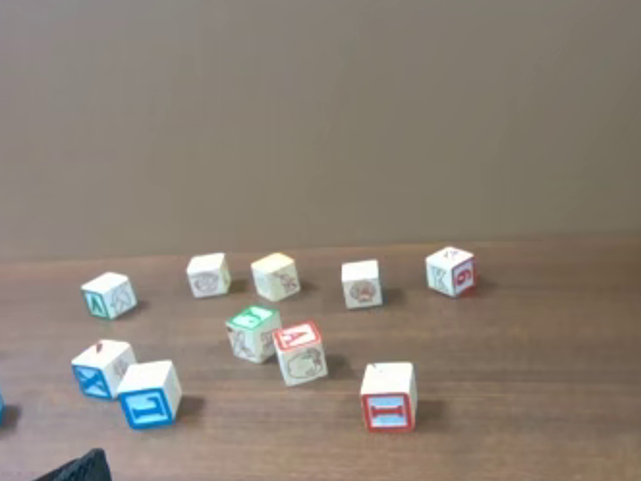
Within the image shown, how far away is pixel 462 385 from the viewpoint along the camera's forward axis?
406mm

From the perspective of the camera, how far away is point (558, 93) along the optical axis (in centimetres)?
53.9

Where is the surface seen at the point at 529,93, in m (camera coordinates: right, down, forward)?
(0.189, -0.132, 0.545)

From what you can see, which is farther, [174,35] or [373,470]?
[174,35]

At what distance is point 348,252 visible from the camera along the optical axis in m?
0.64

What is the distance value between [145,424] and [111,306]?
0.605 feet

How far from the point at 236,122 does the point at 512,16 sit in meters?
0.28

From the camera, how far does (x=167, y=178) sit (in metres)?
0.68

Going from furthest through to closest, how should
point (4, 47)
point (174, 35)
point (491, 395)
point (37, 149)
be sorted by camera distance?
point (37, 149), point (4, 47), point (174, 35), point (491, 395)

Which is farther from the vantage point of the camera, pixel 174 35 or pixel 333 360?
pixel 174 35

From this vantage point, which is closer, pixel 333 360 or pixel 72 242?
pixel 333 360

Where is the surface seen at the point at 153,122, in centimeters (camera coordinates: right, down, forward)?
(-16.1, -11.6, 65.2)

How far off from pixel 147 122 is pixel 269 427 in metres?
0.37

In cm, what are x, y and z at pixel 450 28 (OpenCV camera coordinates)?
(11.5, -18.5, 54.1)

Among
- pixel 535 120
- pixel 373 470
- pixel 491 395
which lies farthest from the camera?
pixel 535 120

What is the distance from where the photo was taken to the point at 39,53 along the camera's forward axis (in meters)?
0.65

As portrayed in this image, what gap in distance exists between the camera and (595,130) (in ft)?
1.78

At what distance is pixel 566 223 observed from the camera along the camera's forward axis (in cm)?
58.6

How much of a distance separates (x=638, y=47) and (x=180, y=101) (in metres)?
0.42

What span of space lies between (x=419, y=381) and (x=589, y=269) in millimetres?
207

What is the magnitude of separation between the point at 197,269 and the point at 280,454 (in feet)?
0.82

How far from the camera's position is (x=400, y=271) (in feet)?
1.90

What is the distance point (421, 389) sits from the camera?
16.14 inches
